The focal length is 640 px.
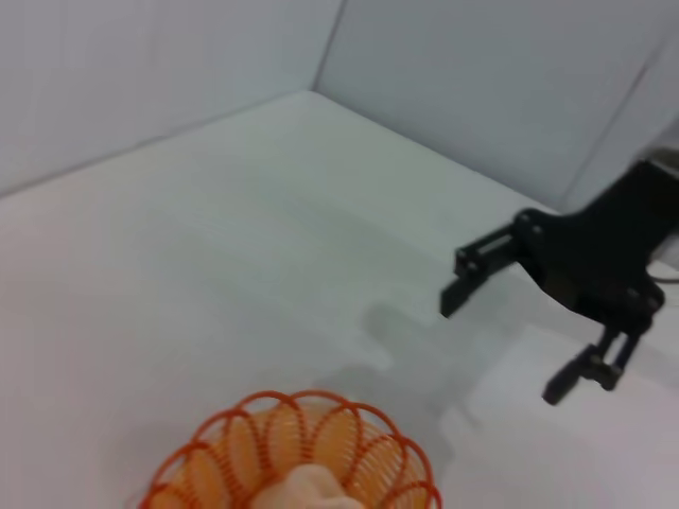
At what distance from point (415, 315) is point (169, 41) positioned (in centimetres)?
31.8

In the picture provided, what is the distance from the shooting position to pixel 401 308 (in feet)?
1.832

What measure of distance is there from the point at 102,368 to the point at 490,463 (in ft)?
0.862

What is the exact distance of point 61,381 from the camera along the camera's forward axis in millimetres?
379

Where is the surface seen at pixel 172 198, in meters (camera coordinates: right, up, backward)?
(-0.141, 0.052, -0.571)

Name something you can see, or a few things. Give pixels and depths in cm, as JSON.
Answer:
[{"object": "basket", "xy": [292, 456], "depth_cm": 35.7}]

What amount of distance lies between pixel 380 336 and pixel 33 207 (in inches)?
11.20

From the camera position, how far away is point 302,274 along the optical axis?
1.799 feet

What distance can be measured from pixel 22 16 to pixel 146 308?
0.203 meters

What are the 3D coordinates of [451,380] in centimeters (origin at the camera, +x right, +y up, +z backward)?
(9.2, -9.5, -50.2)

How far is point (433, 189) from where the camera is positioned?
2.578 feet

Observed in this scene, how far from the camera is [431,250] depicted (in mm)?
659

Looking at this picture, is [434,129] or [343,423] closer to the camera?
[343,423]

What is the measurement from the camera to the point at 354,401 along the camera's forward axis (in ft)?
1.468

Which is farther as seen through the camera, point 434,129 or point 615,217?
point 434,129

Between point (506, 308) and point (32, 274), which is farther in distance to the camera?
point (506, 308)

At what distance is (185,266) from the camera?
0.502m

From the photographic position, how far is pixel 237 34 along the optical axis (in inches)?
25.86
